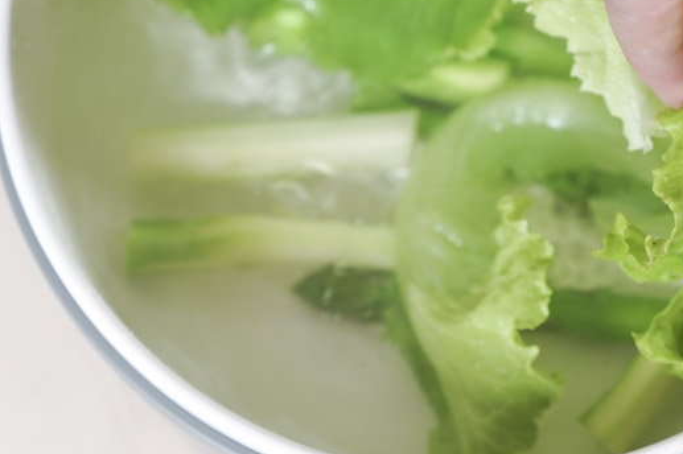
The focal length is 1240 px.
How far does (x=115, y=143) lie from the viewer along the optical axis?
52 cm

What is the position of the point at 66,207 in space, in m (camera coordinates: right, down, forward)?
(-0.10, -0.01, 0.47)

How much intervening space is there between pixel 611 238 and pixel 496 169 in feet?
0.41

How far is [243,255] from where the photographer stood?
0.50 metres

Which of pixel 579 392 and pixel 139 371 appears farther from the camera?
pixel 579 392

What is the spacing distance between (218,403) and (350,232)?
0.37 ft

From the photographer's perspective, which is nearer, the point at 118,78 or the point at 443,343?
the point at 443,343

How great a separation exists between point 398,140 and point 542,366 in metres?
0.11

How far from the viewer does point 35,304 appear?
1.93ft

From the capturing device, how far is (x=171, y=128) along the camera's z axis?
528 mm

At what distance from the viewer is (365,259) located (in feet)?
1.63

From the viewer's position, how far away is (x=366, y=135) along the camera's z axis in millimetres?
520

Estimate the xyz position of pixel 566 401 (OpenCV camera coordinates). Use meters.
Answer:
(0.08, 0.07, 0.47)

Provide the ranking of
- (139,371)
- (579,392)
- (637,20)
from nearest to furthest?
(637,20), (139,371), (579,392)

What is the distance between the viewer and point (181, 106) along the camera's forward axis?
0.54m

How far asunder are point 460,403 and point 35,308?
24 centimetres

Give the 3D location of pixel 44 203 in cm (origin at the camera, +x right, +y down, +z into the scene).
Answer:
(-10, -1, 42)

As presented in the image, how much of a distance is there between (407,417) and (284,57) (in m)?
0.18

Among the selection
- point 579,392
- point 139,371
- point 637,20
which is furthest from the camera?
point 579,392

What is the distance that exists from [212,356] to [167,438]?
10 cm

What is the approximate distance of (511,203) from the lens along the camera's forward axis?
43 centimetres

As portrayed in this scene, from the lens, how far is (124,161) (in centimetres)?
52

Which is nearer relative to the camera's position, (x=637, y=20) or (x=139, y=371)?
(x=637, y=20)
